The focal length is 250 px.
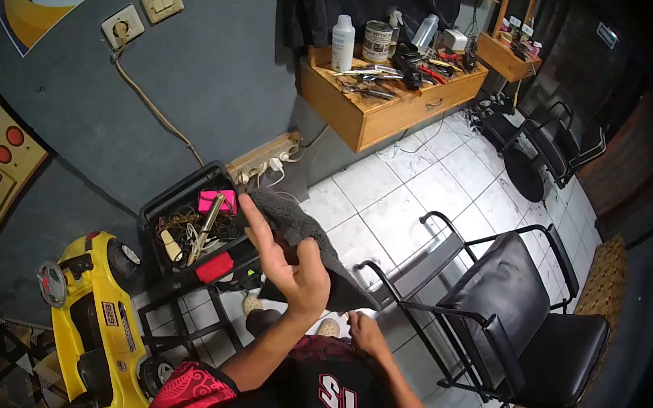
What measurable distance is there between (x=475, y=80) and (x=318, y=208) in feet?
3.70

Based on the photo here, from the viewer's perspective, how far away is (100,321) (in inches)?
16.11

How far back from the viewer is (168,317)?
114.1 cm

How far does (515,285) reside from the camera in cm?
72.2

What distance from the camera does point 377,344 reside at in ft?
1.32

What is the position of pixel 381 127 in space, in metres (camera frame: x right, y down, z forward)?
(0.175, -0.240, 0.735)

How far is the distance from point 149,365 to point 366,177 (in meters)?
1.52

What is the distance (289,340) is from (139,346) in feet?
2.03

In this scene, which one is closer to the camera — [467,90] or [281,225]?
[281,225]

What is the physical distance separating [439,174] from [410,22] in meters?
1.12

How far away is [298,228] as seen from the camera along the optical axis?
255mm

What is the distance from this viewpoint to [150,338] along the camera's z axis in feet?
3.48

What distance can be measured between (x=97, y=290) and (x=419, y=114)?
121.6cm

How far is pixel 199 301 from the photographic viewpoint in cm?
121.4

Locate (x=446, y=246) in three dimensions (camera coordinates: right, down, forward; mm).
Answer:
(645, 214, 1186)

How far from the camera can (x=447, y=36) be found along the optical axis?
820 millimetres

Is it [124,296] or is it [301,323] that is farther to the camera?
[124,296]

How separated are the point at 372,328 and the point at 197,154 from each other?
0.72 meters

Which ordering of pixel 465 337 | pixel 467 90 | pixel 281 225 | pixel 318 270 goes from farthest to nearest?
1. pixel 467 90
2. pixel 465 337
3. pixel 281 225
4. pixel 318 270

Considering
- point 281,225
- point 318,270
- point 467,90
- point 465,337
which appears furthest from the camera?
point 467,90

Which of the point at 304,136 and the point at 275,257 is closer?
the point at 275,257

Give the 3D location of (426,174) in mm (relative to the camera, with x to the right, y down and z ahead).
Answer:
(704, -206, 1620)

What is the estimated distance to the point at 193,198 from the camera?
2.660 feet
